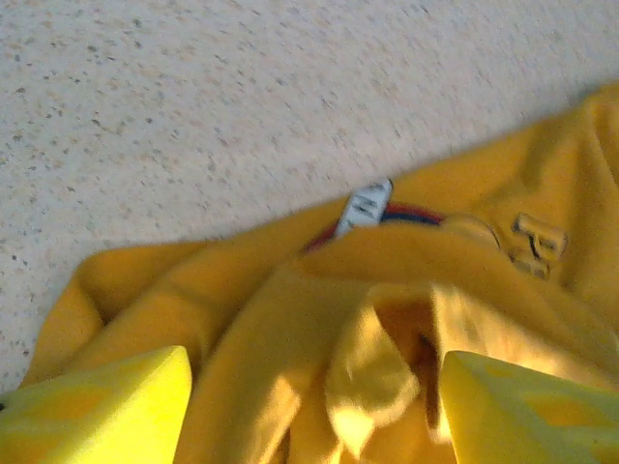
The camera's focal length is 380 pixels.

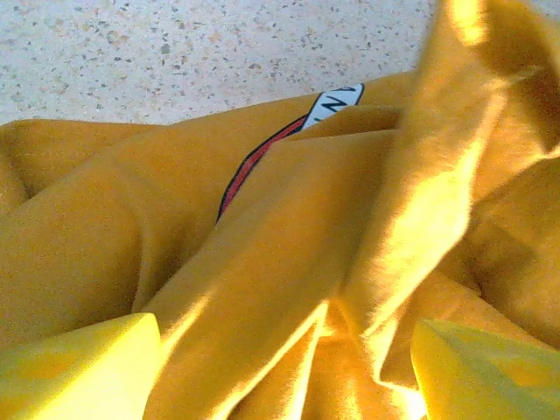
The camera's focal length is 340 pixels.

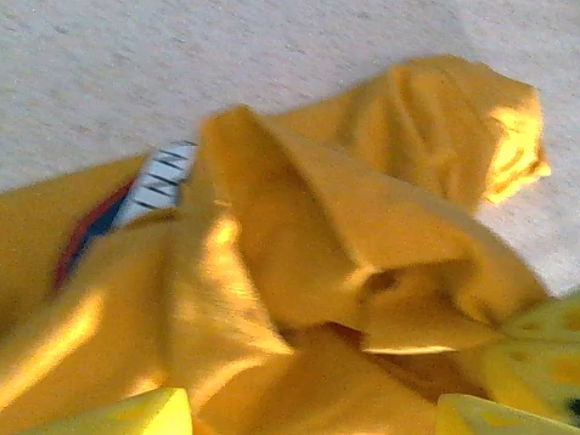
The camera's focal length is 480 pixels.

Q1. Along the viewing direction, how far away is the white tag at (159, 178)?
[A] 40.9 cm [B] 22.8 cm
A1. [B] 22.8 cm

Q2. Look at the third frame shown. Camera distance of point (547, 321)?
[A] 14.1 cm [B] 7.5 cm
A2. [A] 14.1 cm

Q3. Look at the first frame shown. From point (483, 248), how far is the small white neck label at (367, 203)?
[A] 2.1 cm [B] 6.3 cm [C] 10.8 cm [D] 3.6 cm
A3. [B] 6.3 cm

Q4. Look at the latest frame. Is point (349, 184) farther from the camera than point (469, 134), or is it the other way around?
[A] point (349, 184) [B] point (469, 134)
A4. [B] point (469, 134)

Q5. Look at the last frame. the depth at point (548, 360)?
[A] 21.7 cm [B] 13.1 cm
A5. [B] 13.1 cm

